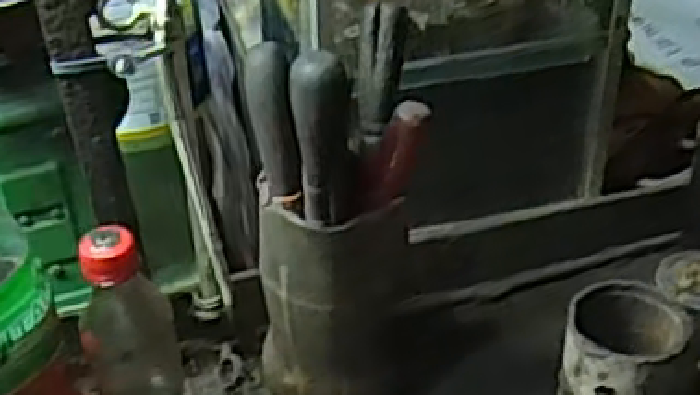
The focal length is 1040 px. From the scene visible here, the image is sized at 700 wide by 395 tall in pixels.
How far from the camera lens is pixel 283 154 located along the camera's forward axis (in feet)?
1.90

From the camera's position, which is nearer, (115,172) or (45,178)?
(115,172)

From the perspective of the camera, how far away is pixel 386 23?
0.59 m

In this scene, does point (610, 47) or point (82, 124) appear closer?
point (82, 124)

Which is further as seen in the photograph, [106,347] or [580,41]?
[580,41]

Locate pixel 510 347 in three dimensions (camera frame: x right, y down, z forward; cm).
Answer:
(11.6, 10.9, 75.8)

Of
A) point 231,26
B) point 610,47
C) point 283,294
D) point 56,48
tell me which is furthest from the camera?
point 231,26

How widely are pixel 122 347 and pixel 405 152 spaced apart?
190 mm

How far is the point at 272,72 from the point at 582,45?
12.00 inches

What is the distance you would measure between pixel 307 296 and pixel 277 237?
0.04 metres

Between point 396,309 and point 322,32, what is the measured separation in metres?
0.19

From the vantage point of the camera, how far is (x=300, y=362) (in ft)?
2.08

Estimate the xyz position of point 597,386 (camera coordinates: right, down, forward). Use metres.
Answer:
(0.142, 0.109, 0.605)

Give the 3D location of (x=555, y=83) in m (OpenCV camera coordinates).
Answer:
(0.178, -0.099, 0.919)

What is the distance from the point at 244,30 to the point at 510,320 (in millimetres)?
527

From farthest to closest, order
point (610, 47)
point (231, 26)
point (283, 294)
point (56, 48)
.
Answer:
point (231, 26)
point (610, 47)
point (283, 294)
point (56, 48)

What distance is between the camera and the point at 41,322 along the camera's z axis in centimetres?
53.0

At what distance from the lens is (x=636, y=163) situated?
2.909 ft

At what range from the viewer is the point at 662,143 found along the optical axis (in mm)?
881

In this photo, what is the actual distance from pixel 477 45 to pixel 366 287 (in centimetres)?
20.6

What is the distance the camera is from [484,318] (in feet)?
2.51

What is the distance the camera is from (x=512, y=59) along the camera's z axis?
2.589 feet

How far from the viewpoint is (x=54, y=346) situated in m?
0.55
